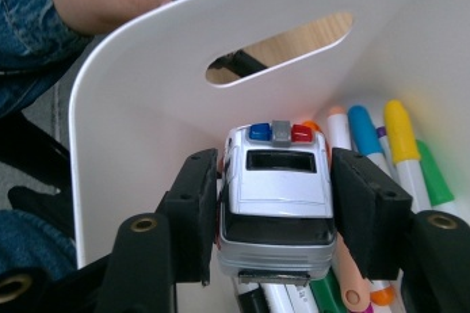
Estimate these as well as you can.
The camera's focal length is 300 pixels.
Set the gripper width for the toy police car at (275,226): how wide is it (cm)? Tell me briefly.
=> I'd say 3 cm.
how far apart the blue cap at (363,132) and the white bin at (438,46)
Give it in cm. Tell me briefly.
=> Approximately 7 cm.
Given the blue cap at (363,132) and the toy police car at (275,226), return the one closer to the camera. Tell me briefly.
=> The toy police car is in front.
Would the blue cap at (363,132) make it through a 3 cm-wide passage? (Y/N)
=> Y
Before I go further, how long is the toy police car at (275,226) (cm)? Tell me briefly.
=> Approximately 5 cm.
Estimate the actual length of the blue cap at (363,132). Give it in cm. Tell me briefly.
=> Probably 4 cm.
